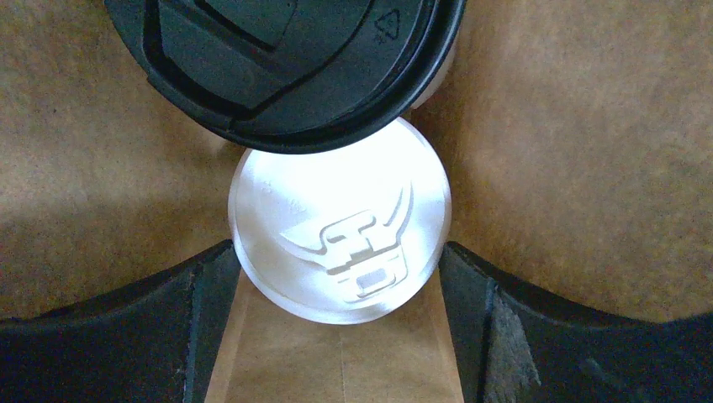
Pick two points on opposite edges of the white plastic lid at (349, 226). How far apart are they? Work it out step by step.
Real size ≈ 8.2 cm
Opposite edges: (236, 251), (450, 205)
Size in pixels = sqrt((450 - 236)^2 + (251 - 205)^2) = 219 px
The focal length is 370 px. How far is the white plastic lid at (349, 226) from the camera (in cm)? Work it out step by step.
Distance = focal length * real size / size in pixels = 370 * 8.2 / 219 = 13.9 cm
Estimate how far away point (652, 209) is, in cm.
7.3
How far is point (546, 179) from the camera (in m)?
0.101
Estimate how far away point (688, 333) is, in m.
0.042
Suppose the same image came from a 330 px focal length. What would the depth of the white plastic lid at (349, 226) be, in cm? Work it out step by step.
Distance = focal length * real size / size in pixels = 330 * 8.2 / 219 = 12.4 cm
